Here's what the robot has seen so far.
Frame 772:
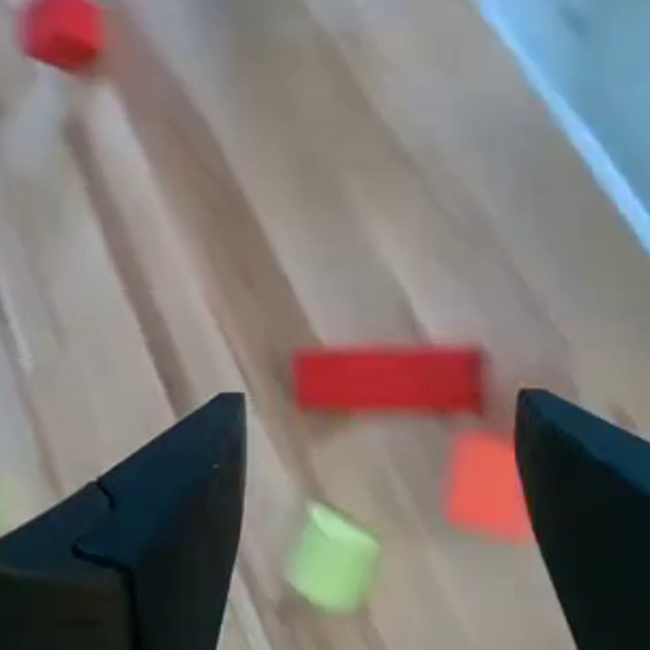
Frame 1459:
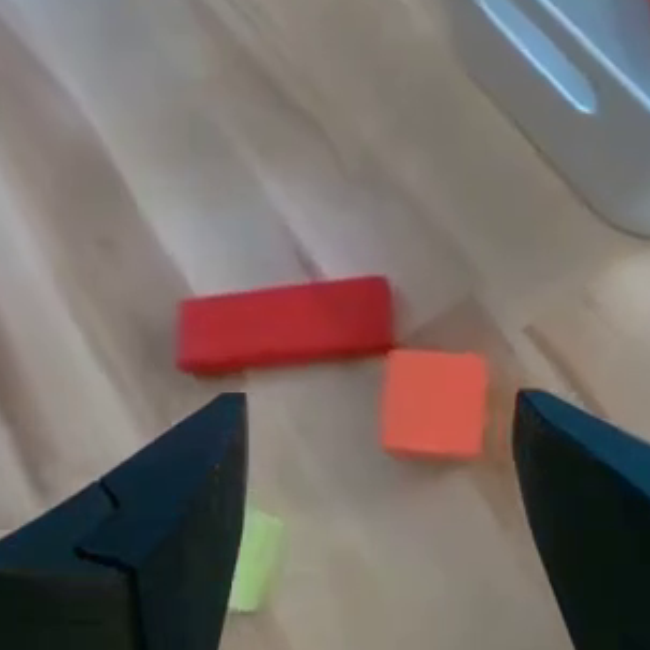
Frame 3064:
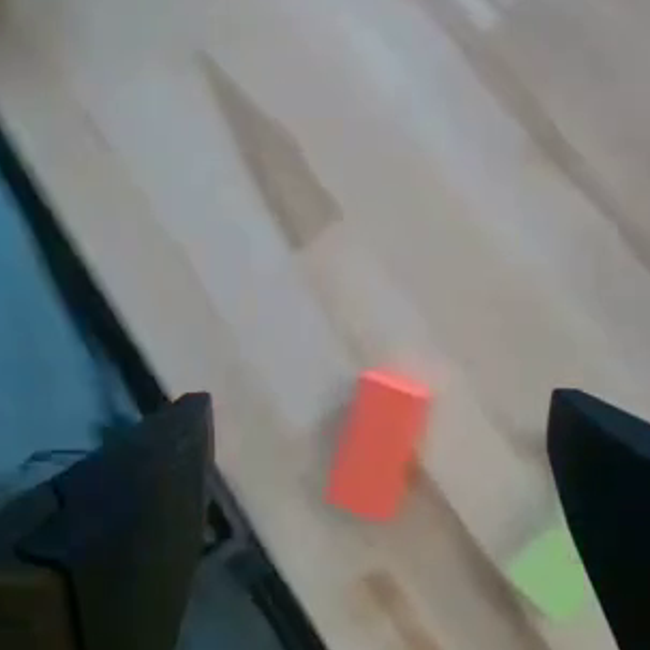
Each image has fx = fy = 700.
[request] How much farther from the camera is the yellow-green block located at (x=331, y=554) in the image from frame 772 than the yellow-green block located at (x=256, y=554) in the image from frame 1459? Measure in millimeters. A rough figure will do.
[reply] 48
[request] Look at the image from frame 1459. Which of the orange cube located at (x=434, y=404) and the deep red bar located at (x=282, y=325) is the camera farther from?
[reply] deep red bar
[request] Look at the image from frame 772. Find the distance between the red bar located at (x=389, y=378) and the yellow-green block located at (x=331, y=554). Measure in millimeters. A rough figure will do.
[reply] 73
